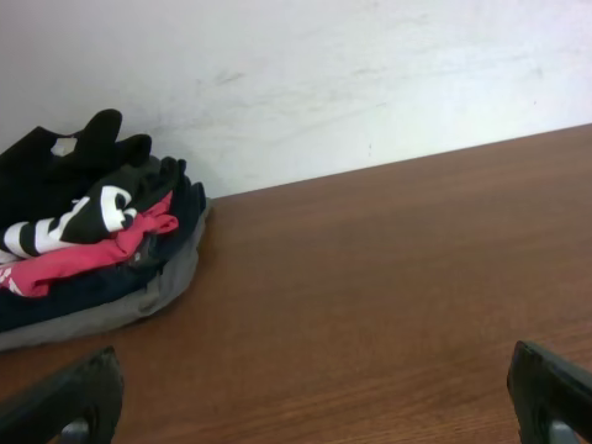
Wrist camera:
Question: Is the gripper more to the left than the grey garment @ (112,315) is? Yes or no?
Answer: no

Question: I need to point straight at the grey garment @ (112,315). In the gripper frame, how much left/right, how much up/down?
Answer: left: 19.4 cm; down: 17.1 cm

